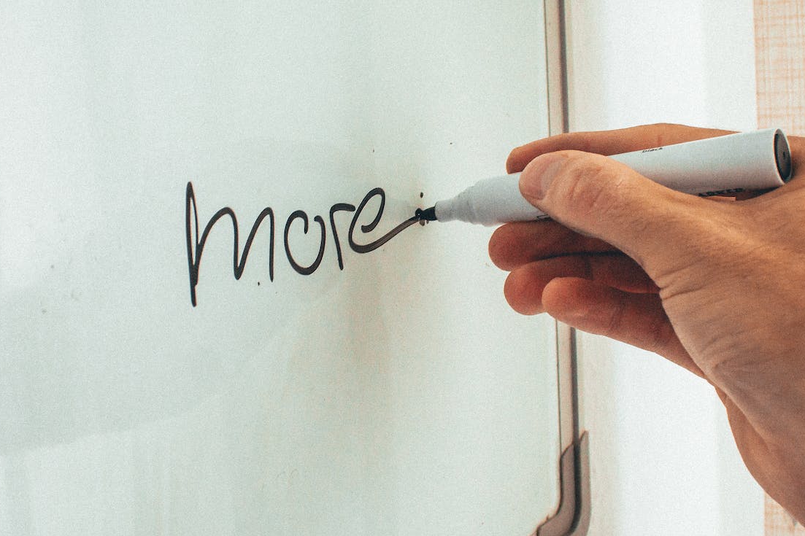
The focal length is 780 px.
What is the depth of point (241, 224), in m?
0.235
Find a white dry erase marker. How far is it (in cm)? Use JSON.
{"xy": [652, 164], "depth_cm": 25.6}
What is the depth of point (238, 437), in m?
0.235
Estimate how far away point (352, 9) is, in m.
0.275
